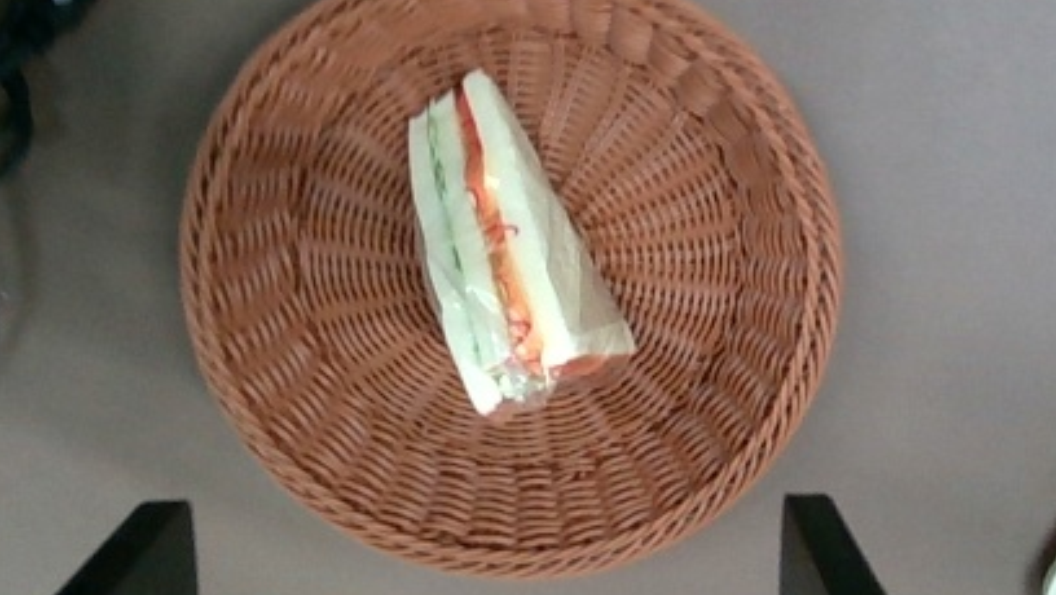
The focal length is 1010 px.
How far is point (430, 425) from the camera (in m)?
0.508
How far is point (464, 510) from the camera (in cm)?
49.6
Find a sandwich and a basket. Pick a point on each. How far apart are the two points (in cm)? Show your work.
Sandwich: at (534, 322), depth ≈ 38.3 cm
Basket: at (682, 166), depth ≈ 47.6 cm
Gap in the image plane ≈ 8.7 cm
Depth gap = 47.6 - 38.3 = 9.3 cm
Distance = √(gap in the image plane² + depth gap²) = √(8.7² + 9.3²) = 12.7 cm
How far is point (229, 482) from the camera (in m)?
0.532
